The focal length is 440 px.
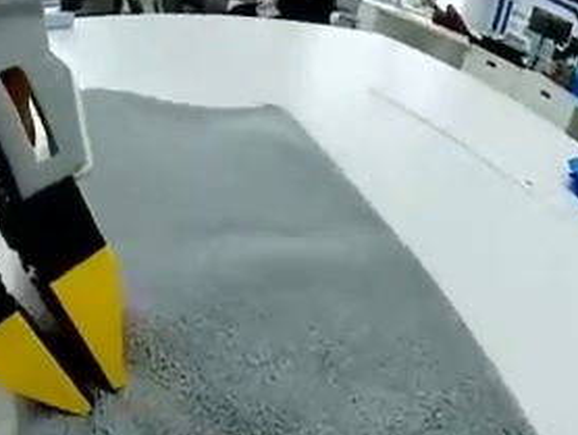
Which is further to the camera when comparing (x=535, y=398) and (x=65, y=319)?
(x=535, y=398)

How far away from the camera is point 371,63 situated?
738mm

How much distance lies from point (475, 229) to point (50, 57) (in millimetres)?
292

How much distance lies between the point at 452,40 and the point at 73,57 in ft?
9.439

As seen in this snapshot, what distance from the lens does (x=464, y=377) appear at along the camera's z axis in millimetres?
171

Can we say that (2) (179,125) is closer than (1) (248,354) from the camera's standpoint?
No

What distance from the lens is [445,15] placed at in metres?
3.307

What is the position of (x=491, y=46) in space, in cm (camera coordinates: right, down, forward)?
(137.2, -115.0, 254.3)

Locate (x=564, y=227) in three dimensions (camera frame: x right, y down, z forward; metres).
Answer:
(0.279, -0.003, 0.380)

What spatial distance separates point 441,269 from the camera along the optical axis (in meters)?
0.252

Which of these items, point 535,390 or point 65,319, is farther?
point 535,390

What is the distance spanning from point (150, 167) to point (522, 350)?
24.0cm

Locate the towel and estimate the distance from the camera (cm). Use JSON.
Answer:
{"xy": [319, 348], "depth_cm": 16.6}

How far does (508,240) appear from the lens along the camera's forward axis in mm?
312

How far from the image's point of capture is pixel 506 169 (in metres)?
0.460

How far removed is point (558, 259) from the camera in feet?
1.045

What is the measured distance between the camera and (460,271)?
0.840 ft

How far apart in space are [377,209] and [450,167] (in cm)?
15.1
